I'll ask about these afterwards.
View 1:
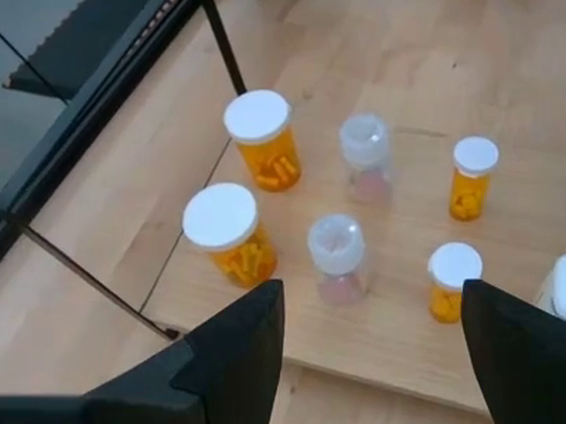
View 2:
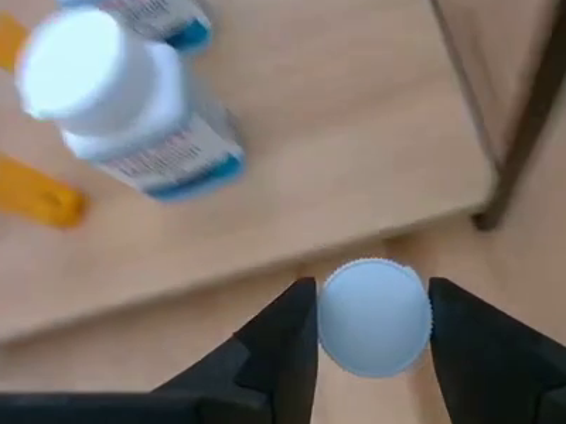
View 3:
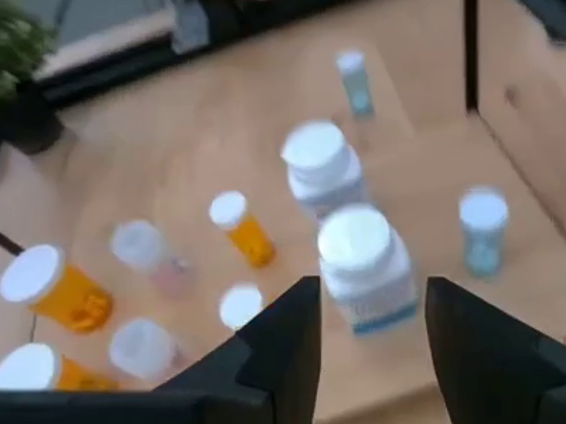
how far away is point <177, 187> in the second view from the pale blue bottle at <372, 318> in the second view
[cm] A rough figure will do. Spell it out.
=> thirteen centimetres
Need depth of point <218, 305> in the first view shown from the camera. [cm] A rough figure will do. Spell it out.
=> thirty-two centimetres
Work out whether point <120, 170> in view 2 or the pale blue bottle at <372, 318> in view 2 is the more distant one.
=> point <120, 170> in view 2
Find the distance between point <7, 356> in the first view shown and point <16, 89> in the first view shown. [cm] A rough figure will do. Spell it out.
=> two hundred two centimetres
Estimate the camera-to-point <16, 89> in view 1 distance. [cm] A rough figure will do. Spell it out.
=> two hundred seven centimetres
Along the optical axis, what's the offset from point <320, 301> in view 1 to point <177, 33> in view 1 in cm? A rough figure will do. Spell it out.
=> twenty-eight centimetres
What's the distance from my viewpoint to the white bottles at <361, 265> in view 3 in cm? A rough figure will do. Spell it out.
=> twenty-three centimetres
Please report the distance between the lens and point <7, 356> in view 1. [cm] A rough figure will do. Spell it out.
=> thirty-eight centimetres
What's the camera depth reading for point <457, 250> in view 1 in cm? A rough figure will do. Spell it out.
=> twenty-three centimetres
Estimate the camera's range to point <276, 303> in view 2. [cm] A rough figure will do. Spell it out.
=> nine centimetres
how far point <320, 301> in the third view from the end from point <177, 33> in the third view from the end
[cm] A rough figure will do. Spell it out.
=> forty-three centimetres
